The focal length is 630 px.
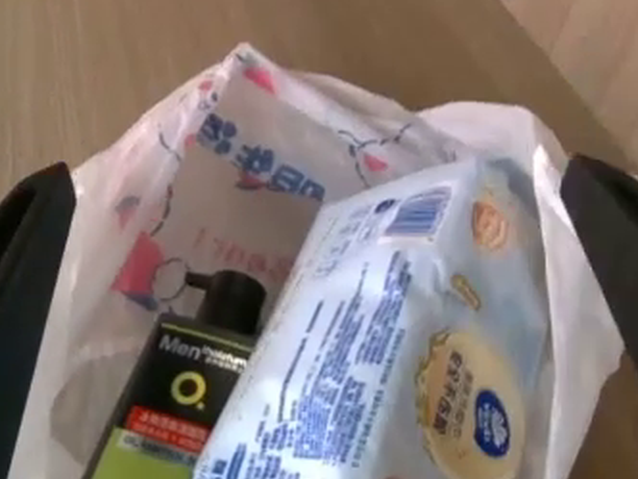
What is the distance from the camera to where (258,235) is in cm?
36.8

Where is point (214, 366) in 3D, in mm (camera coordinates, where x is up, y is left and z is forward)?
(-61, 51, 301)

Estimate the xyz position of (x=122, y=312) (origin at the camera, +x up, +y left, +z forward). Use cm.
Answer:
(-3.8, 10.3, 32.3)

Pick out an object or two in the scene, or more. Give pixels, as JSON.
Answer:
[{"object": "pack", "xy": [425, 387]}, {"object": "bag", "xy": [229, 156]}, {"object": "bottle", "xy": [166, 433]}]

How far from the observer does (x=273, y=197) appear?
1.217ft

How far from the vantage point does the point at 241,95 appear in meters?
0.364

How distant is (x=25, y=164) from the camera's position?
16.75 inches

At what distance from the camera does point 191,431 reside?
28.1cm

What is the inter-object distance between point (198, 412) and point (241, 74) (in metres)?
0.191

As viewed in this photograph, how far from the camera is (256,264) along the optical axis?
1.198ft

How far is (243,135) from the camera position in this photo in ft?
1.195

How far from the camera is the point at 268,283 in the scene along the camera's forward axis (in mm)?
362
